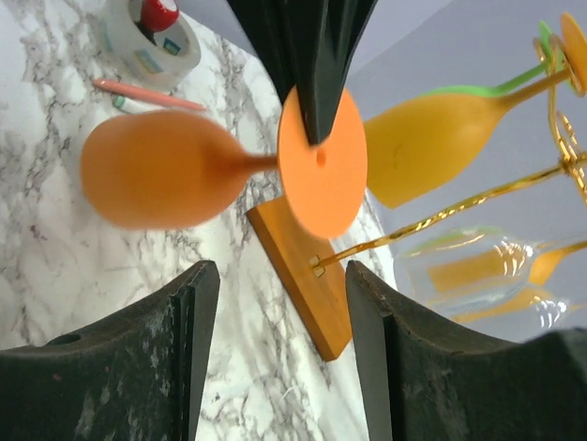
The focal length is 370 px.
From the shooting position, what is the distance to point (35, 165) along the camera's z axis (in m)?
0.29

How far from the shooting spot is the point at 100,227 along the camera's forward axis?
309 millimetres

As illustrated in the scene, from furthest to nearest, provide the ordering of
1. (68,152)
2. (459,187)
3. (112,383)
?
(459,187), (68,152), (112,383)

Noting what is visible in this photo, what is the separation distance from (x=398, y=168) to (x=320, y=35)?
0.592 feet

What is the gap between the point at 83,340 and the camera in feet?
0.24

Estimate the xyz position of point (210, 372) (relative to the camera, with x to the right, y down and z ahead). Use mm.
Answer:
(-75, 138, 330)

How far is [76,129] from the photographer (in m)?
0.33

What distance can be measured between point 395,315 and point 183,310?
5.6 cm

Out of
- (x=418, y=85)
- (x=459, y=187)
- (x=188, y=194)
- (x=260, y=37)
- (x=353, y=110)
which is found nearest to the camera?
(x=260, y=37)

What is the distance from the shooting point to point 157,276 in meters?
0.33

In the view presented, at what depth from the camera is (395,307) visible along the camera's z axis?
0.09 m

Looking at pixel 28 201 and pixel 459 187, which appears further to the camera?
pixel 459 187

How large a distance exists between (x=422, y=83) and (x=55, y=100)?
677mm

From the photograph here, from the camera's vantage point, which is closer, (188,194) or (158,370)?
(158,370)

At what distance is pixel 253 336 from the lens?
0.39m

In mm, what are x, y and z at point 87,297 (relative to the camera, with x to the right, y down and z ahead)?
(-157, 59, 277)

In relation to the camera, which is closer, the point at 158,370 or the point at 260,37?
the point at 158,370

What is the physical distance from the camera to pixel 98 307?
0.920 ft

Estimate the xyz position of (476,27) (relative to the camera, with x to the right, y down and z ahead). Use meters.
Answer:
(0.354, -0.372, 0.703)

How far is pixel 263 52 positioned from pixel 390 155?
0.566 ft

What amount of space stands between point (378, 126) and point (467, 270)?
0.14m

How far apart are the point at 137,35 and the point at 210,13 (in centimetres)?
25.4

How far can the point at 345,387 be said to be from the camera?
0.47 m
